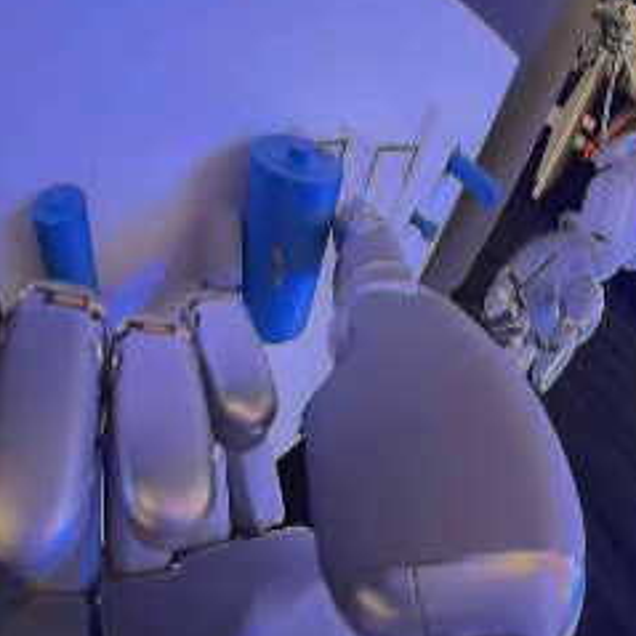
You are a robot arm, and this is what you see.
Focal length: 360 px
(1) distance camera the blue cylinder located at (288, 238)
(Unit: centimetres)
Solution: 12 cm.
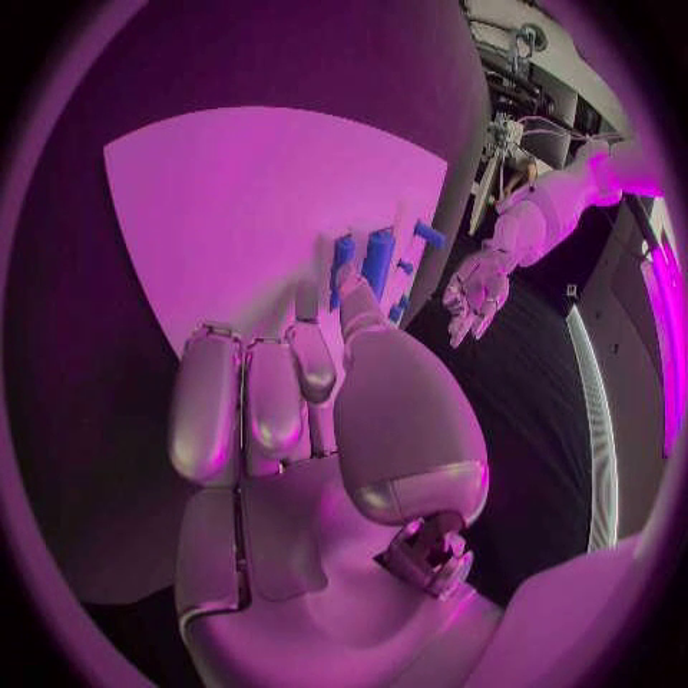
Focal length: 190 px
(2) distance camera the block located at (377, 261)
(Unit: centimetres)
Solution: 16 cm.
